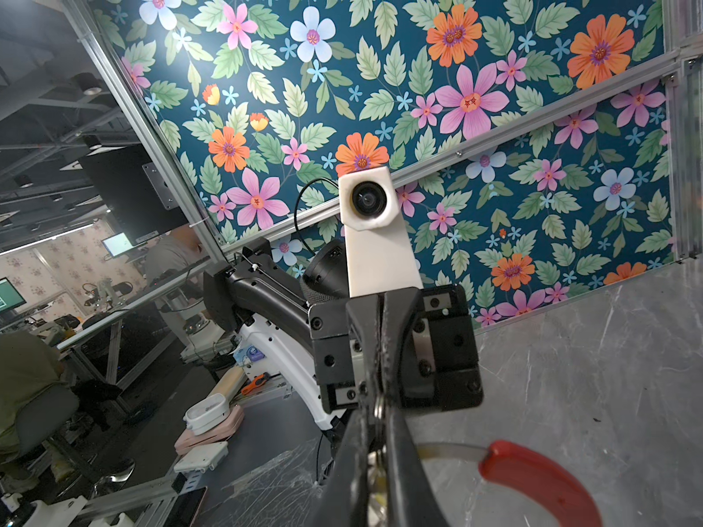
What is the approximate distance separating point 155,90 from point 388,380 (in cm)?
76.7

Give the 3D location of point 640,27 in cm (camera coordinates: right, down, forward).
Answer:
(54.6, -42.1, 50.1)

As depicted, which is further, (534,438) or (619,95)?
(619,95)

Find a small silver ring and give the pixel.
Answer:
(378, 409)

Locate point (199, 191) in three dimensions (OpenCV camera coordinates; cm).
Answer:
(-34.6, -15.7, 70.8)

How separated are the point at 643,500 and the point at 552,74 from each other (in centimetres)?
65.7

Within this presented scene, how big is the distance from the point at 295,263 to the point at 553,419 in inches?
23.40

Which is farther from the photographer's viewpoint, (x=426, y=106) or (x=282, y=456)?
(x=282, y=456)

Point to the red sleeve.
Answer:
(536,478)

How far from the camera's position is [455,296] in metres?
0.187

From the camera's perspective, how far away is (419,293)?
6.68 inches

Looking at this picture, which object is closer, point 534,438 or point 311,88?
point 534,438

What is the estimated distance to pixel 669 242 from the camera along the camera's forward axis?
637mm

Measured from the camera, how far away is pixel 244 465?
2.191ft

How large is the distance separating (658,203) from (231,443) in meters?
1.118

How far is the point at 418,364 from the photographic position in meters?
0.168

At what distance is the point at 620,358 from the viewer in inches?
18.93

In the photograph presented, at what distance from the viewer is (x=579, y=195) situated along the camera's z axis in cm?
62.5

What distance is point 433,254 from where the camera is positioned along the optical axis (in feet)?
2.345
